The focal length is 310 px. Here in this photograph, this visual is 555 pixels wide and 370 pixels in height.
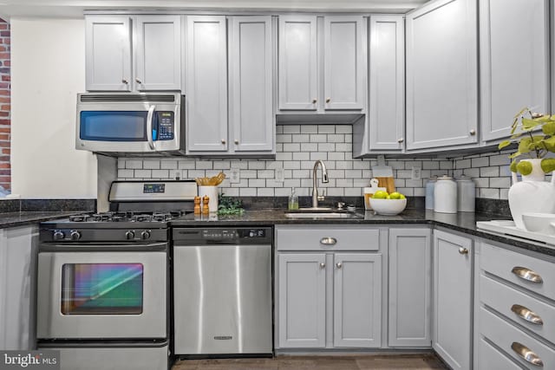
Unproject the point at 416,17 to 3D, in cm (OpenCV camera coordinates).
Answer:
(105, -126, 231)

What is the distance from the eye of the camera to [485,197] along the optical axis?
234 centimetres

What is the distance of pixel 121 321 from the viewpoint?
192 cm

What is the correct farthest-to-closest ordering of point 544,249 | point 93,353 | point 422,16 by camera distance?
point 422,16 → point 93,353 → point 544,249

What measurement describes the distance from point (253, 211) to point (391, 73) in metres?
1.55

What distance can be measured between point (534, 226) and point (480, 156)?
1310 millimetres

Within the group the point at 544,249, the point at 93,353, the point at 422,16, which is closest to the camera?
the point at 544,249

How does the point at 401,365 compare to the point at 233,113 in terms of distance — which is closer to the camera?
the point at 401,365

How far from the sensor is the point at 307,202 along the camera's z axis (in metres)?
2.72

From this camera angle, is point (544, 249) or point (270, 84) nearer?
point (544, 249)

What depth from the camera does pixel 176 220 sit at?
2.04m

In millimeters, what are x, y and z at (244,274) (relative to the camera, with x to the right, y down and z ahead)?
(-213, 586, 2006)

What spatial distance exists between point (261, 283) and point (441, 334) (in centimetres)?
117

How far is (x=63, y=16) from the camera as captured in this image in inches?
97.9

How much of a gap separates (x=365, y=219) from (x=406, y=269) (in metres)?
0.43

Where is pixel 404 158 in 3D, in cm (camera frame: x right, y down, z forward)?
(112, -24, 270)

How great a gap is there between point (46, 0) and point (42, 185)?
1407mm

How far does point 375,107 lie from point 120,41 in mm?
2040

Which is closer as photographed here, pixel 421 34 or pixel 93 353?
pixel 93 353

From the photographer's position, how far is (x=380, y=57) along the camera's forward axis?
2379 mm

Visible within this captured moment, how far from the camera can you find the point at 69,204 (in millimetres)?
2449

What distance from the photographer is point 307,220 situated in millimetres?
2016

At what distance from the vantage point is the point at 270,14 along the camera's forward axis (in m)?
2.38
